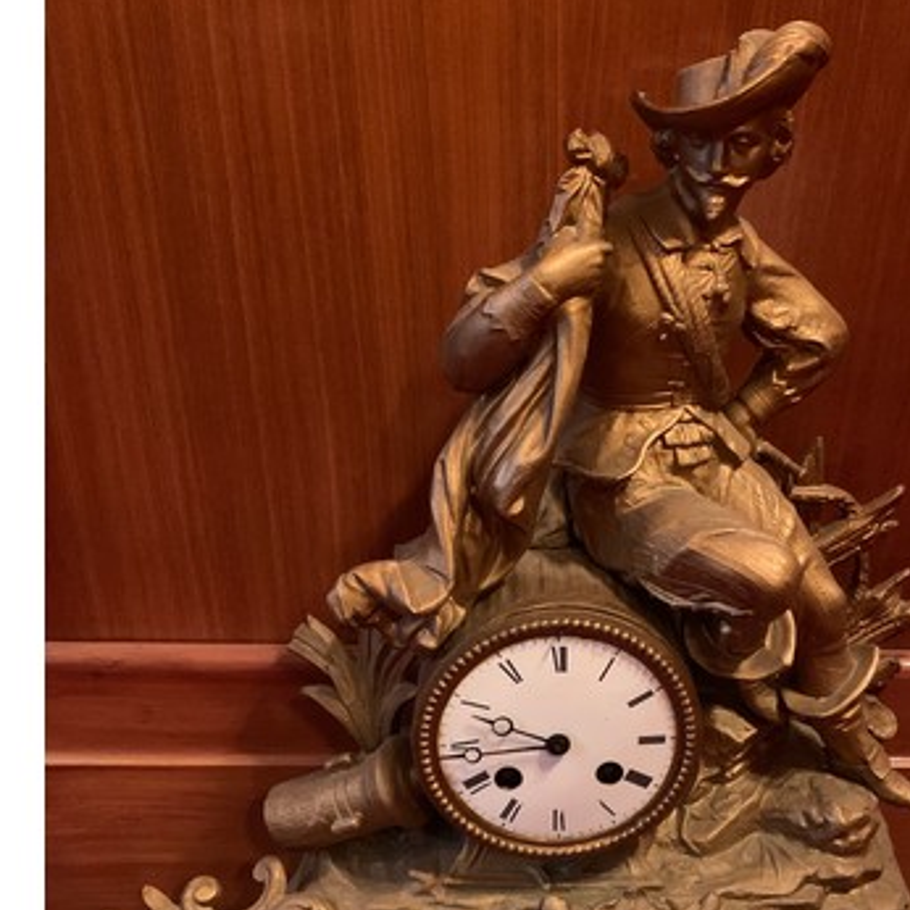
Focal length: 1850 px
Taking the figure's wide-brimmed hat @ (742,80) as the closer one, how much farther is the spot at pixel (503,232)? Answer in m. ~0.106 m.
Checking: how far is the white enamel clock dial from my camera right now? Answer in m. ~0.625 m.
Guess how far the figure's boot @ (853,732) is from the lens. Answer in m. ~0.662 m.
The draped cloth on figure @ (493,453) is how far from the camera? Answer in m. ~0.588 m.
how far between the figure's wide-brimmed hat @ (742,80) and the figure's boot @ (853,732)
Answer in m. ~0.232 m.
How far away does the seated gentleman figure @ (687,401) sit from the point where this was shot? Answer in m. ~0.624 m.
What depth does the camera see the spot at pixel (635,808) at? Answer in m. ~0.636 m.
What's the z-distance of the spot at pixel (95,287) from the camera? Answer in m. ~0.667 m.
